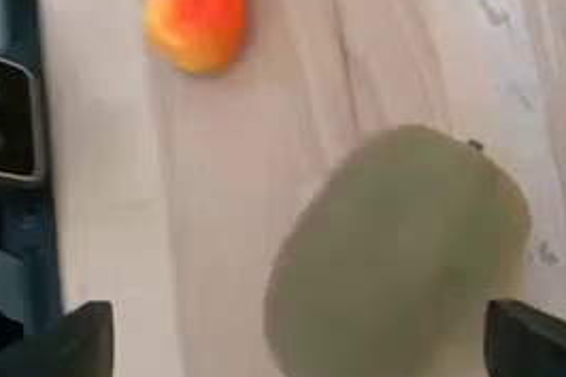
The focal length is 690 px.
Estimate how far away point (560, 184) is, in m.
0.18
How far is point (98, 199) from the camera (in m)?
0.24
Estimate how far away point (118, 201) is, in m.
0.24
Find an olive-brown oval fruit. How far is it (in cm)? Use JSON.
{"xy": [392, 267], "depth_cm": 14.8}
